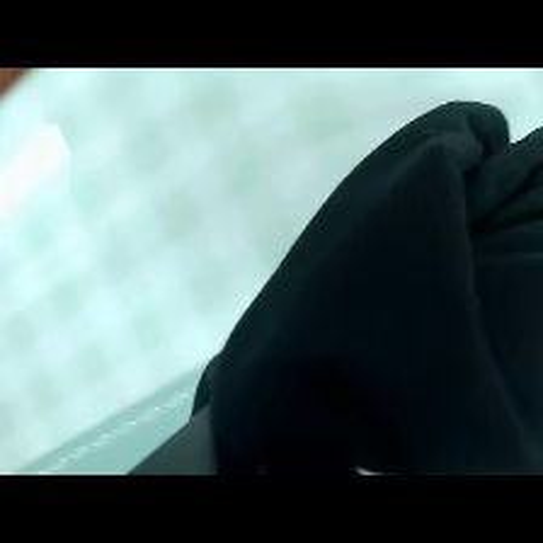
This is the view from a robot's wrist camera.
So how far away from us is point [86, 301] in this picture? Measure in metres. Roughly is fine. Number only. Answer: 0.60
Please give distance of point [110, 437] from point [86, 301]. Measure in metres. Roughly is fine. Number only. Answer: 0.15
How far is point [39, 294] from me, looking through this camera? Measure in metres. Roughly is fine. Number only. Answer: 0.62
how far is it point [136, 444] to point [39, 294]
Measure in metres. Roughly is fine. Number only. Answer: 0.20
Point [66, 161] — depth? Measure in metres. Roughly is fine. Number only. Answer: 0.59
